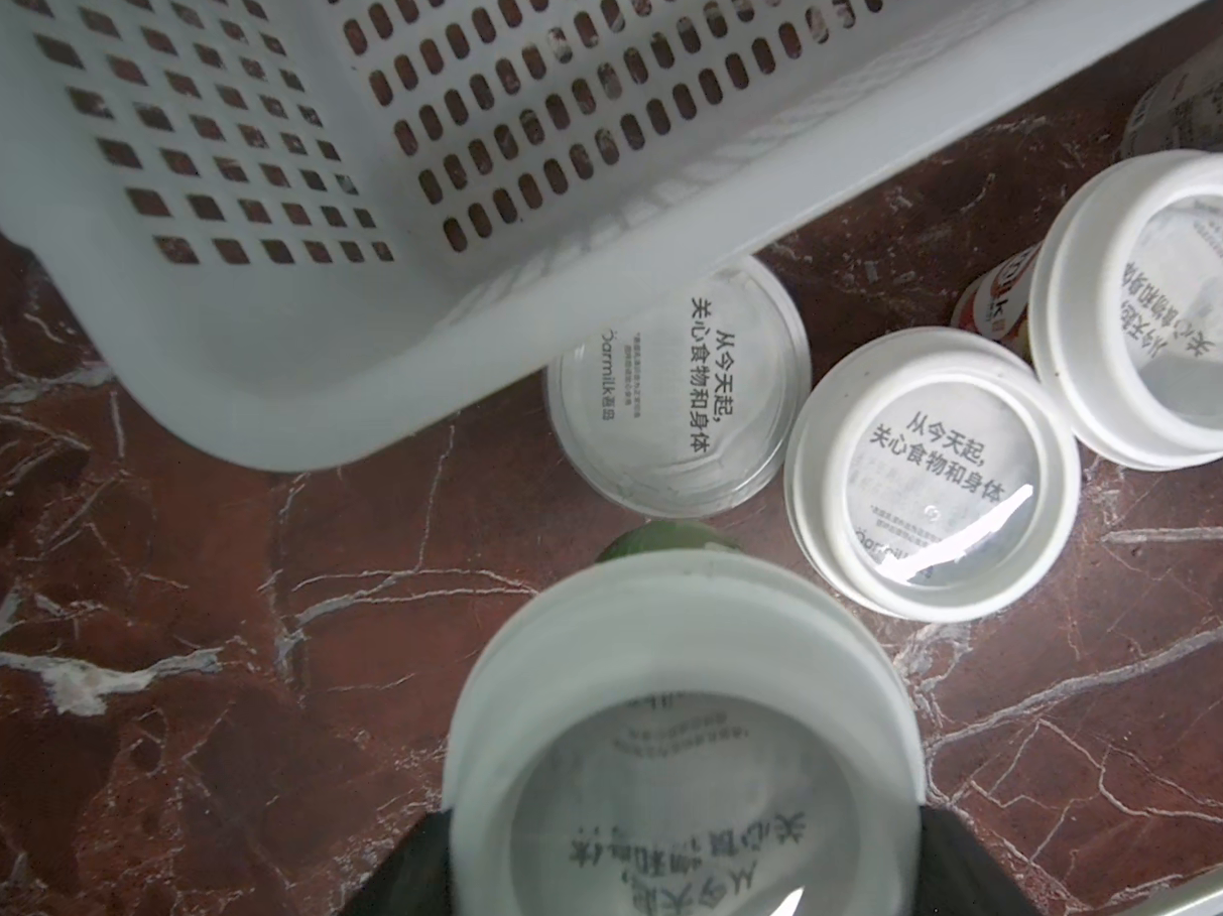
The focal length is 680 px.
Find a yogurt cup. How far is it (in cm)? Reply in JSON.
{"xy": [680, 391], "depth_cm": 18.4}
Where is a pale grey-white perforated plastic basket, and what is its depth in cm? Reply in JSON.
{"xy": [364, 114], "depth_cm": 21.7}
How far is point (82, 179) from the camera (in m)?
0.131
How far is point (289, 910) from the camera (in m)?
0.266
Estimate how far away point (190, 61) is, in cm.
16.7
